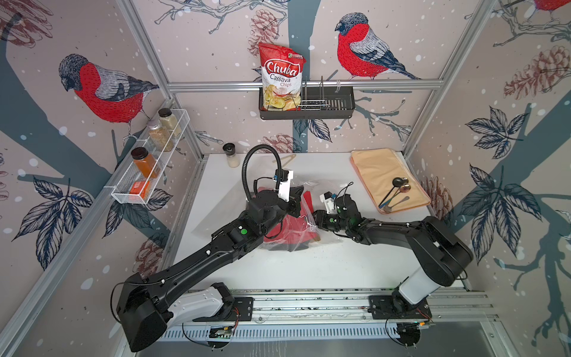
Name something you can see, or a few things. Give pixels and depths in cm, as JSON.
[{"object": "aluminium base rail", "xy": [359, 316], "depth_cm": 73.9}]
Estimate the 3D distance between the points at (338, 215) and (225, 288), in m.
0.435
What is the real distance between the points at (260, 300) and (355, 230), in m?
0.427
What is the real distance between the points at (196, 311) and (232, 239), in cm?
21.2
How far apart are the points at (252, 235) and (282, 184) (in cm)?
15.6
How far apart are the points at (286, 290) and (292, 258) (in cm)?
11.4
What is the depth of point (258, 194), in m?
0.540
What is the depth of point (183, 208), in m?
1.076
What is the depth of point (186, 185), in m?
1.165
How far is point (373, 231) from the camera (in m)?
0.637
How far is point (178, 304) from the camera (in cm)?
50.5
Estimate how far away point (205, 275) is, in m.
0.469
